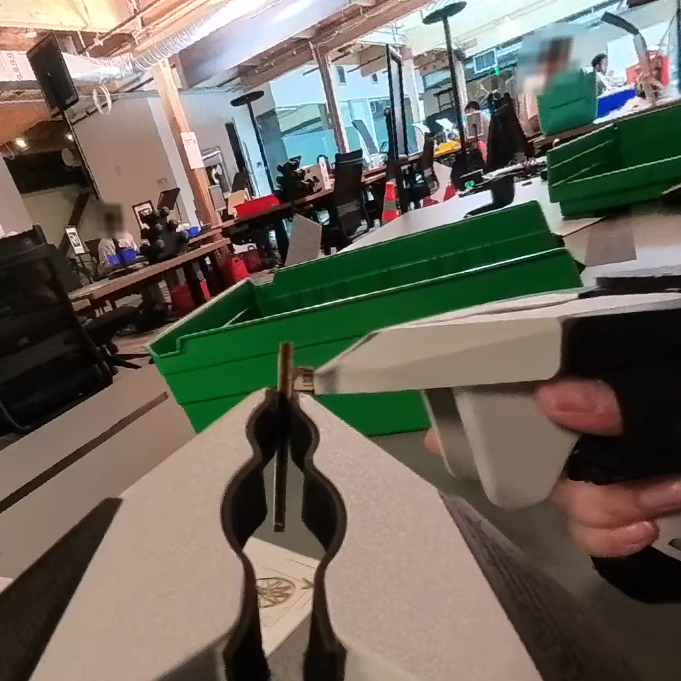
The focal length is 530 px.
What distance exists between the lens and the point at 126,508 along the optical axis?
0.086 meters

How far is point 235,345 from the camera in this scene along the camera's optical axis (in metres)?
0.368

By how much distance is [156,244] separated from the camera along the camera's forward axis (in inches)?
137.78

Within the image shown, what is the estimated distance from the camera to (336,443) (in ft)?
0.358

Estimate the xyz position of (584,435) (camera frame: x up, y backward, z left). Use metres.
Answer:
(-0.029, -0.159, -0.070)

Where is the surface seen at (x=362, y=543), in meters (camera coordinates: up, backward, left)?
(-0.033, -0.082, -0.004)

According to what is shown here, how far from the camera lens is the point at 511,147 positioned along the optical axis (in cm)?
424.2

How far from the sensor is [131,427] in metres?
0.541

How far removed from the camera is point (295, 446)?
0.123m

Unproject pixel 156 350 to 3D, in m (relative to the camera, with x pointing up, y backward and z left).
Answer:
(-0.011, -0.395, 0.138)

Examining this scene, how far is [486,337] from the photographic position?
14.5cm

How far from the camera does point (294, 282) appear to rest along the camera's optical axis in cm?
56.1
